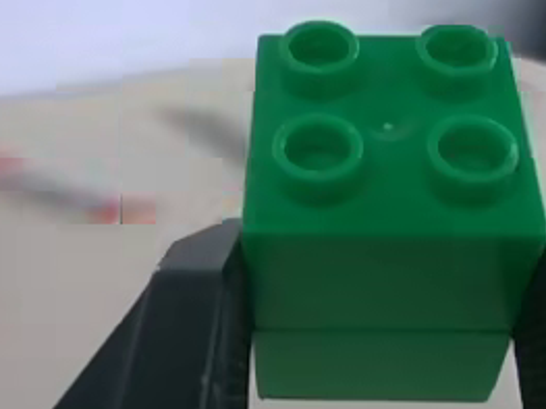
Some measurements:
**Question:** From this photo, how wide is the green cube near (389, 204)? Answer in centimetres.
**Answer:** About 3.2 cm

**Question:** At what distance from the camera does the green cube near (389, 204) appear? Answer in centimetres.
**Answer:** About 8.7 cm

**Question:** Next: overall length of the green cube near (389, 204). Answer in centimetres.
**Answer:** About 4.7 cm

